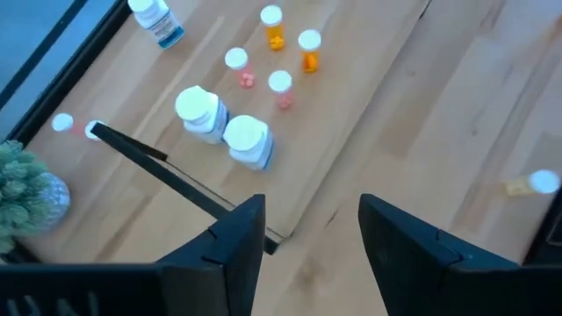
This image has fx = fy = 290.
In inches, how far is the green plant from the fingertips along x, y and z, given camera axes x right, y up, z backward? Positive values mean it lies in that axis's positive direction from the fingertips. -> (-13.1, -1.6, -9.4)
